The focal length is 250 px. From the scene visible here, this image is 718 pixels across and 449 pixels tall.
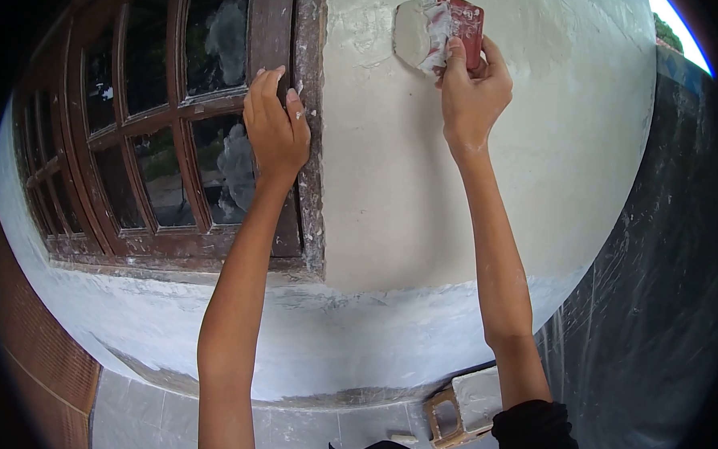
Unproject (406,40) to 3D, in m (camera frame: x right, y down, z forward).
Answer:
(0.050, -0.204, 0.212)

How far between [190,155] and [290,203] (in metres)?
0.186

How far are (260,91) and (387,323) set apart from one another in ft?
1.736

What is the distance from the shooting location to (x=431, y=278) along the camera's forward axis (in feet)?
1.553

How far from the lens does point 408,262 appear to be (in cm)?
43.7

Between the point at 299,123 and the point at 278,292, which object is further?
the point at 278,292

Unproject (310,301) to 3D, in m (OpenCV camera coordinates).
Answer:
(-0.097, 0.151, 0.466)

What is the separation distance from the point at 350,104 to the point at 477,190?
174 millimetres

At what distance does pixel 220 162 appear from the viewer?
333mm

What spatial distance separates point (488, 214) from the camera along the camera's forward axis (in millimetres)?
220

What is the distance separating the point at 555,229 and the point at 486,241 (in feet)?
1.294

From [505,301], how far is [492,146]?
0.219m

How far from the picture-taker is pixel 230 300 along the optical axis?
217 mm

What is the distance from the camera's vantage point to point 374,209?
0.360m

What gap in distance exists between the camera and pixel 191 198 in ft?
1.125

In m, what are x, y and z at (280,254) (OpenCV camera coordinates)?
(-0.144, 0.055, 0.432)

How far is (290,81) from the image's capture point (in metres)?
0.271

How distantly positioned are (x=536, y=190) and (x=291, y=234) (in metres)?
0.458

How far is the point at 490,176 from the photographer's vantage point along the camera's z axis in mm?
210
